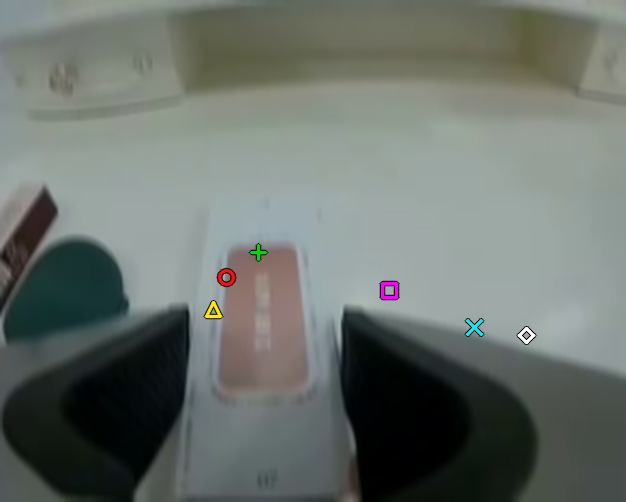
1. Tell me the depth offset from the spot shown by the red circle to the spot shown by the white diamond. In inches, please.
1.0 inches
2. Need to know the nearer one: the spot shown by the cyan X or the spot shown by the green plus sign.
the spot shown by the green plus sign
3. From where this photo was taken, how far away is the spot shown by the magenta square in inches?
5.4 inches
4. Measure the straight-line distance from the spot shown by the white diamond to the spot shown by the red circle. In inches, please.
4.5 inches
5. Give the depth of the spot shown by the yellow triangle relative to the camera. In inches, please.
3.7 inches
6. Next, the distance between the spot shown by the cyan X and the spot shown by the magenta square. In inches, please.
1.4 inches
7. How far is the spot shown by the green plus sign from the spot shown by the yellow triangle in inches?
0.9 inches
